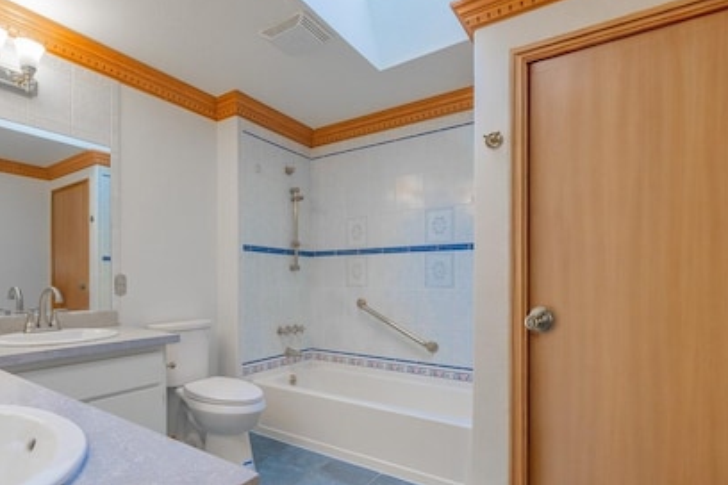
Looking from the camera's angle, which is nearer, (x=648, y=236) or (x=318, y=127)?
(x=648, y=236)

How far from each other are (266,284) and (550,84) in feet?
6.24

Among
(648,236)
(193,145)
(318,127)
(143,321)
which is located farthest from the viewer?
(318,127)

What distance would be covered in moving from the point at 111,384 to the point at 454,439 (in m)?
1.52

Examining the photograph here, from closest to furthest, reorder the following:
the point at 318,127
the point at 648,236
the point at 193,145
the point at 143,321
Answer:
the point at 648,236
the point at 143,321
the point at 193,145
the point at 318,127

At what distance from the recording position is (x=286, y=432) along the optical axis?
2.45m

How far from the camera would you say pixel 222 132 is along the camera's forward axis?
2756mm

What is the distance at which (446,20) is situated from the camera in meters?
2.38

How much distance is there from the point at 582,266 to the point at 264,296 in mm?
1858

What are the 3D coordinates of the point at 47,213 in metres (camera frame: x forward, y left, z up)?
(1.79, 1.48, 0.14)

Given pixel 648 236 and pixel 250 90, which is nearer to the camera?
pixel 648 236

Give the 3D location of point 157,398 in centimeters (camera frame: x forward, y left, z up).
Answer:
(163, 88, -66)

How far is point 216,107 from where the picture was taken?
2738 millimetres

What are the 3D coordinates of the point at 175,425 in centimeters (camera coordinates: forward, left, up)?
(221, 108, -105)

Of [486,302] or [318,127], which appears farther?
[318,127]

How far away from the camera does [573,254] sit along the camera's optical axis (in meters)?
1.79

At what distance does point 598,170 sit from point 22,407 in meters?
1.90

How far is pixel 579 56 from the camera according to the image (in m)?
1.88

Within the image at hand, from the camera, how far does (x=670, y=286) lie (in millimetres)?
1666

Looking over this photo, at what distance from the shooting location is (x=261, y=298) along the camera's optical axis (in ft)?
9.31

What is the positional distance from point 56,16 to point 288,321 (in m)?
2.17

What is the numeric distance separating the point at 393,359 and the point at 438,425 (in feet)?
3.06

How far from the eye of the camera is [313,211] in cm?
340
